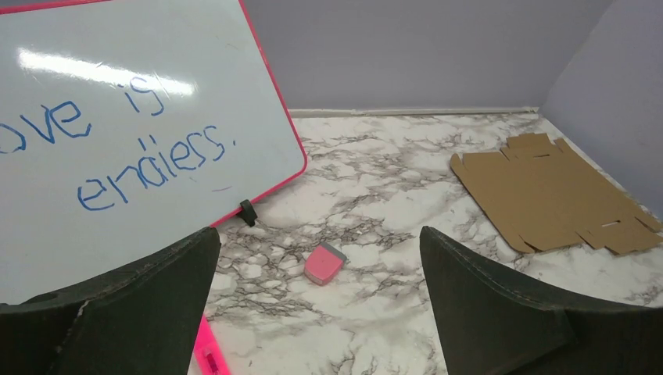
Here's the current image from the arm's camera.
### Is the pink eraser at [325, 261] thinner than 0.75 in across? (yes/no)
No

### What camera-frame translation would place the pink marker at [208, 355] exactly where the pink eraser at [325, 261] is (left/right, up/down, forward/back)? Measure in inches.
4.9 in right, 3.2 in up and 3.8 in forward

